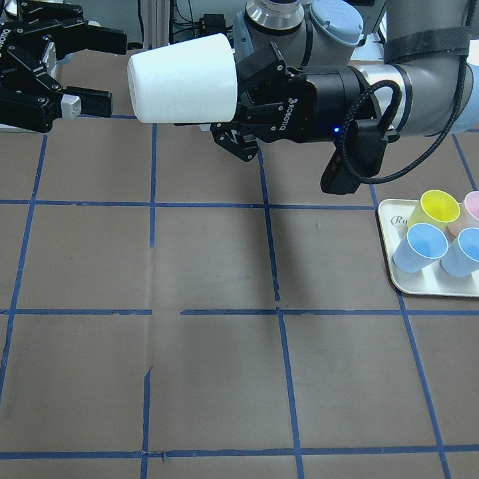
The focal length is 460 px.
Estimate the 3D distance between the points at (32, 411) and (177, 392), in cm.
24.0
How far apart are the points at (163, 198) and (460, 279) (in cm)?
61.0
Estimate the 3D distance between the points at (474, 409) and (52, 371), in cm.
72.5
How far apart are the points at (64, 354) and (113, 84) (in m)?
0.677
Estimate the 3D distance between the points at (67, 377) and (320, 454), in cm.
43.4
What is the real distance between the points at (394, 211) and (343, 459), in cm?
51.4
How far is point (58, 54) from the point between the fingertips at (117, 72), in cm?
6.7
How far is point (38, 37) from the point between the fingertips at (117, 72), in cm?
7.4
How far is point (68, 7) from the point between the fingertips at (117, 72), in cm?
8.8
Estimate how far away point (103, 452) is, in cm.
73.4
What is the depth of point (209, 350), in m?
0.822
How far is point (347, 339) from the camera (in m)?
0.843
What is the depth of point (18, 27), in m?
0.401
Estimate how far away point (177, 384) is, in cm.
78.9
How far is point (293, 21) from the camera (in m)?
0.892
